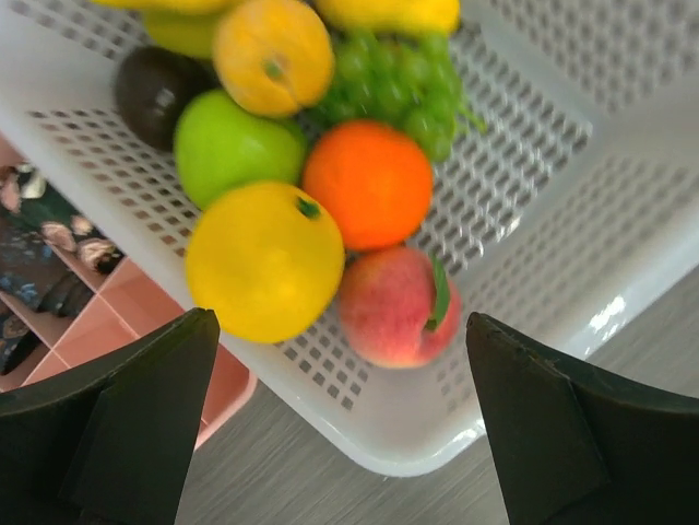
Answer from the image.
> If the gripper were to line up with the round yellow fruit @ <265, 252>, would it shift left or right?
left
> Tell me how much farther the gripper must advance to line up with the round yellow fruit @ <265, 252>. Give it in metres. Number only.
0.044
